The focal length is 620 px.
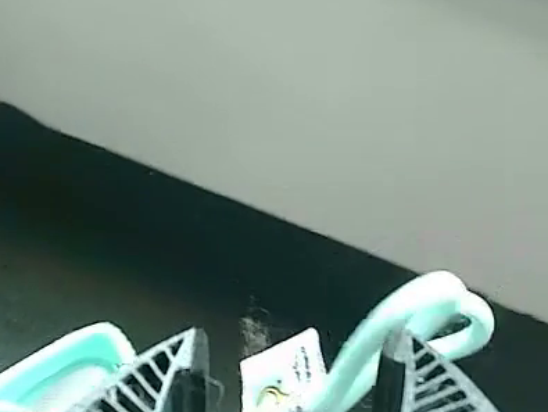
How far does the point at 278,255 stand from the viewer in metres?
0.489

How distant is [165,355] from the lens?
0.119 meters

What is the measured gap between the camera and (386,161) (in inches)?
16.12

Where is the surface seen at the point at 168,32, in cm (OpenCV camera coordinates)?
(-6.6, -10.8, 39.9)

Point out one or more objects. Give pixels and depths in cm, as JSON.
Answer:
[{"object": "white wall panel", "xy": [350, 86], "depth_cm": 38.3}]

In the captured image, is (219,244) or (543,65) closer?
(543,65)

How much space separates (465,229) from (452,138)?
73mm

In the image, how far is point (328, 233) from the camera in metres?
0.469

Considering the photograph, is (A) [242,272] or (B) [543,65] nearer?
(B) [543,65]

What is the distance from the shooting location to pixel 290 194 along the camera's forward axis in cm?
45.5

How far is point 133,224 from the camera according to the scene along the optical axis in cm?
49.0

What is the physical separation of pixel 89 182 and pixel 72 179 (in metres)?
0.013

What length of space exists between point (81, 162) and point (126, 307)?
5.99 inches

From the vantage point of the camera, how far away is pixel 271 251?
0.490 metres

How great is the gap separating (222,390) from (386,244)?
0.515 feet

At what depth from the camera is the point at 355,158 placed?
41.6 centimetres

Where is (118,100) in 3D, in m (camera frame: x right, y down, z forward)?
(-0.111, -0.075, 0.451)
